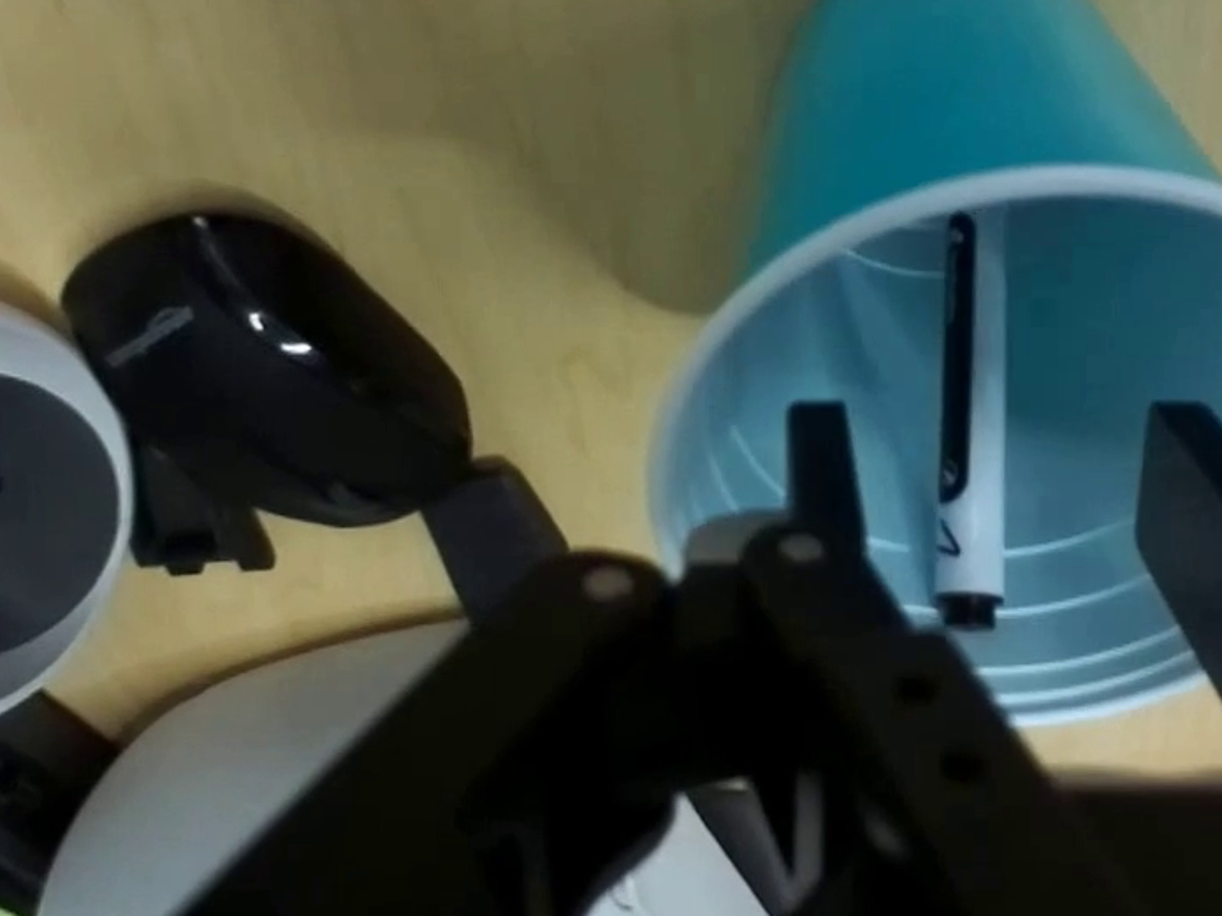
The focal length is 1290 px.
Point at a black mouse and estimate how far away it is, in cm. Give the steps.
Location: (276, 378)
Opposite edges: (124, 234), (404, 514)
Apparent size = sqrt((404 - 124)**2 + (514 - 234)**2) = 396 px
Physical size ~ 8.5 cm
Depth = focal length * physical size / apparent size = 1290 * 8.5 / 396 = 27.7 cm
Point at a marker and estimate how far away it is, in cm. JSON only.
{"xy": [971, 422], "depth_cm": 21.2}
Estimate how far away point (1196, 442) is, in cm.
15.2
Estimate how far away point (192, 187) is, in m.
0.275
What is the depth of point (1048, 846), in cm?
7.9
